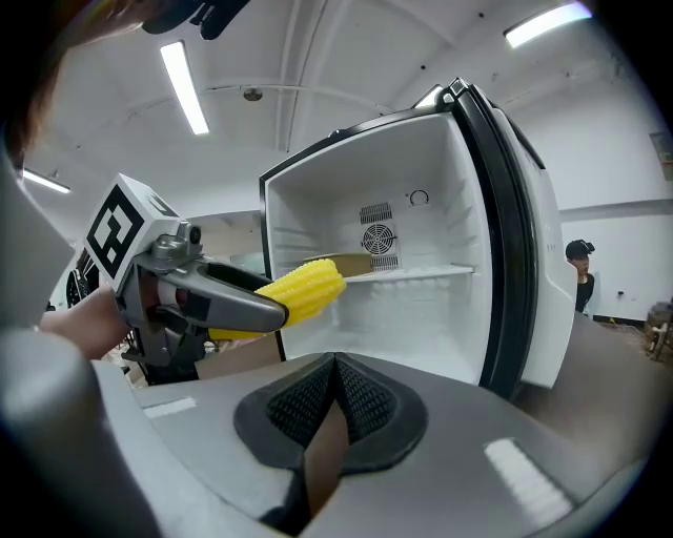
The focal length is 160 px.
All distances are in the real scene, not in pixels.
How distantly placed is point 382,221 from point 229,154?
3.707 metres

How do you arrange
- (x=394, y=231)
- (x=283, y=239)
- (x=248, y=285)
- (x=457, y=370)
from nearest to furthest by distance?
(x=248, y=285) < (x=457, y=370) < (x=283, y=239) < (x=394, y=231)

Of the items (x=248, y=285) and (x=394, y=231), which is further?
(x=394, y=231)

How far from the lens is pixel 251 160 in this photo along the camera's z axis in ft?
8.913

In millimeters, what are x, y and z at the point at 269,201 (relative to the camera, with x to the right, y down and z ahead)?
(-156, -158, 338)

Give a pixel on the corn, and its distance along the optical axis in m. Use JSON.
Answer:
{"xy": [303, 291], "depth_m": 0.137}

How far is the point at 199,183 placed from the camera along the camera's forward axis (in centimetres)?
235.4

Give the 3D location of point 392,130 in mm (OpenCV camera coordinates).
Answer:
(95, -232, 209)

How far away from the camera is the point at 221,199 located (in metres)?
2.679

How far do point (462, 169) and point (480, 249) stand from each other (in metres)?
0.122

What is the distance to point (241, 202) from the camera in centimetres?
288.5

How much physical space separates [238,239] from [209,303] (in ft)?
16.037

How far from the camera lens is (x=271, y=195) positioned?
0.343 m

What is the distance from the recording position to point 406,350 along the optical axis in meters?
0.325

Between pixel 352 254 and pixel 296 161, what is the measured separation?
9.32 inches

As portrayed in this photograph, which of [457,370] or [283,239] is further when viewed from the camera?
[283,239]

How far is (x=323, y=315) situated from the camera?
0.488m

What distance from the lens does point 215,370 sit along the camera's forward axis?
356 millimetres

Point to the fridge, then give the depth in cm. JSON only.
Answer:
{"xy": [421, 285], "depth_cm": 39.4}
